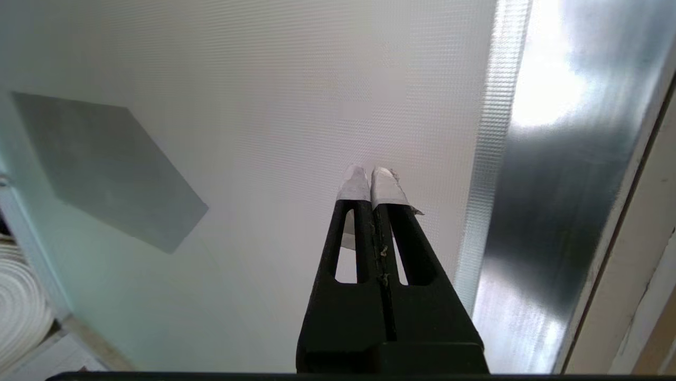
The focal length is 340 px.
Please tell me whether the swung-open door @ column 254, row 106 or the spot at column 278, row 323 is farther from the camera. Reply in plain English.
=> My answer is the spot at column 278, row 323.
Work out how far the spot at column 278, row 323 is from the swung-open door @ column 254, row 106. Answer in centimeters. Reply in plain English.
=> approx 19.3 cm
The spot at column 272, row 27 nearer to the lens than the spot at column 156, row 69?
=> yes
Okay, the spot at column 118, row 110 versus the spot at column 236, row 51: which one's closer to the camera? Reply in plain English.
=> It looks like the spot at column 236, row 51 is nearer.
How long would a straight line from the spot at column 236, row 51 to the spot at column 156, row 69 be, in centimeters? Reply in plain English.
=> I'd say 8.1 cm.
